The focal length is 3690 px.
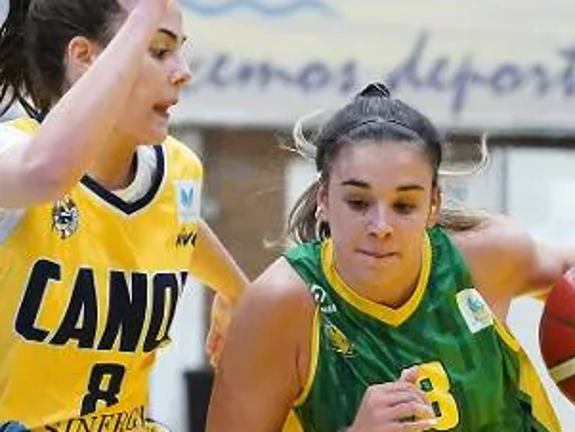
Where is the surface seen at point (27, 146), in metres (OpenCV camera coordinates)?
(-0.50, -0.13, 7.11)

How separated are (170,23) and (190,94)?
756 inches

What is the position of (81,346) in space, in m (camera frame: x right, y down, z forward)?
(-0.44, 0.28, 7.86)

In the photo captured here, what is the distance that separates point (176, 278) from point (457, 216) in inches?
25.2

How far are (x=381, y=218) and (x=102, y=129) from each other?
2.21 ft

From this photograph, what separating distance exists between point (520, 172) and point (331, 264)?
661 inches

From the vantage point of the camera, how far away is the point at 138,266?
7.94 m

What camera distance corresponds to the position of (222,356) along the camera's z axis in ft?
25.5

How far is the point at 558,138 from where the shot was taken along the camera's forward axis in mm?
27352

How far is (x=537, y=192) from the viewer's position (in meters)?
24.6

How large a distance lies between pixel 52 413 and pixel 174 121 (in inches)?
748

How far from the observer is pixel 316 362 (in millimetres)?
7754

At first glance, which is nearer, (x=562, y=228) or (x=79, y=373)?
(x=79, y=373)

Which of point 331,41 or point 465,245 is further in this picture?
point 331,41

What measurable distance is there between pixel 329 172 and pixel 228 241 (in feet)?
65.3

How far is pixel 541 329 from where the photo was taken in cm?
853

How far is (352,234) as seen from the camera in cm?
751

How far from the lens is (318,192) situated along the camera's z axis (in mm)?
8143

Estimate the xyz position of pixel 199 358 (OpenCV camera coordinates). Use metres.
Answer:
(-0.62, 1.01, 26.17)

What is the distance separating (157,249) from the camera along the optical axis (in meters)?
8.08
